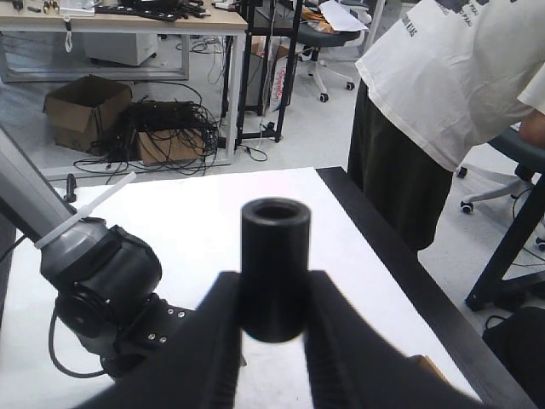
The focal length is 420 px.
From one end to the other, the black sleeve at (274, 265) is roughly 38 mm.
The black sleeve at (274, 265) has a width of 17 mm.
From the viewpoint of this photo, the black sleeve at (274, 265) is 104 mm away.
